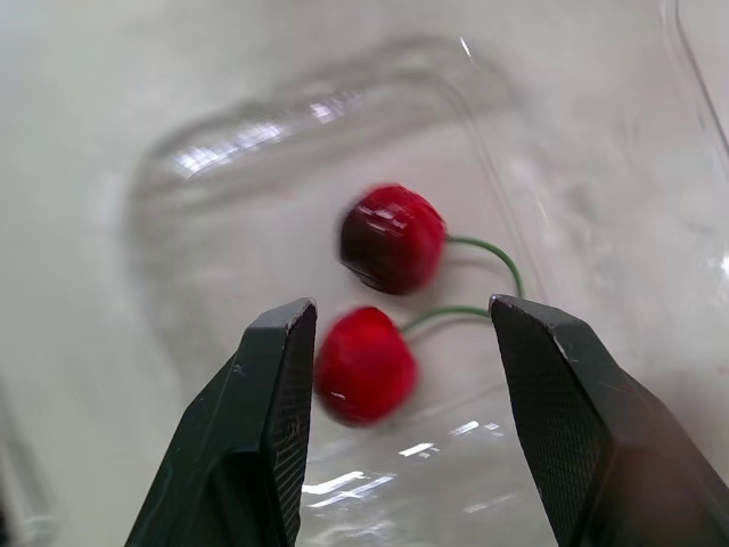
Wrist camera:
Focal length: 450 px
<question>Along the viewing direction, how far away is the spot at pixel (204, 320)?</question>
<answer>Estimated at 0.141 meters.</answer>
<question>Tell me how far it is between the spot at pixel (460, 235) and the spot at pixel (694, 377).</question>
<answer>I get 0.086 meters.</answer>
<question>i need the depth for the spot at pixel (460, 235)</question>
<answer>Around 0.141 meters.</answer>
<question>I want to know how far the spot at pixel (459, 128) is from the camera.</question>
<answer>Estimated at 0.141 meters.</answer>
